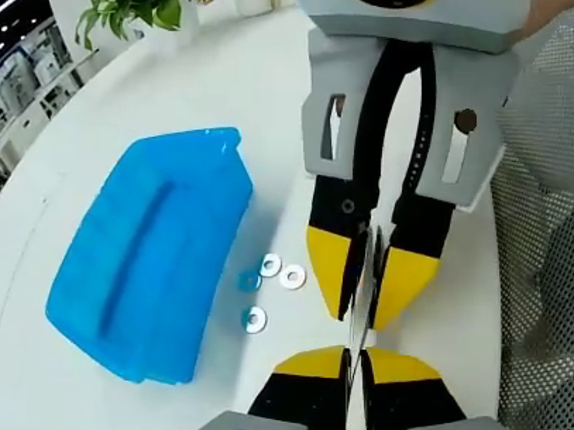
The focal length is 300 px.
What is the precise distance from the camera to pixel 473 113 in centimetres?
8.6

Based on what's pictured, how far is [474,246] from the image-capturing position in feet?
0.50

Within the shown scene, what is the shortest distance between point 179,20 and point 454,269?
65.1 centimetres

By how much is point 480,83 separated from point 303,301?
5.58 inches

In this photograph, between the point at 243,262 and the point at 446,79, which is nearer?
the point at 446,79

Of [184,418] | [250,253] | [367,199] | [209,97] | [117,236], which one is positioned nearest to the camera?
[367,199]

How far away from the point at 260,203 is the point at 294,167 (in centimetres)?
4.1

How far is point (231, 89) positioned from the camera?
35.6 centimetres

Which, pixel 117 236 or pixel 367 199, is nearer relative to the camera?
pixel 367 199

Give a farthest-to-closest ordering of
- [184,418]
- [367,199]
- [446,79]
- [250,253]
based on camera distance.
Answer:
[250,253] > [184,418] > [367,199] > [446,79]

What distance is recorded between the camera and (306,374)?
0.08 m

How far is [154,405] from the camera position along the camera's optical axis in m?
0.15

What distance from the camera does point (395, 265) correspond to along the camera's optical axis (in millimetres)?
110

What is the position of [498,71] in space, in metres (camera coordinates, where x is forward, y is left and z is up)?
(0.075, -0.071, 0.051)

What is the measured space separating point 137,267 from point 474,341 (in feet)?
0.78

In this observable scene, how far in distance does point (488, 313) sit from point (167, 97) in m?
0.47

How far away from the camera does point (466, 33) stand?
68mm

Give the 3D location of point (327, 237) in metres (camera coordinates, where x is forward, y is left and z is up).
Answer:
(0.123, -0.017, -0.009)

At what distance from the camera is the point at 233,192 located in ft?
0.66

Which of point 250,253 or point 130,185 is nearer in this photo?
point 250,253

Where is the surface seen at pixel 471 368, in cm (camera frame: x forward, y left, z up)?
(11.4, -8.8, -8.1)

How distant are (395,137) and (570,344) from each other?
20.7cm

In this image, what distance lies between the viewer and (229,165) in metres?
0.19
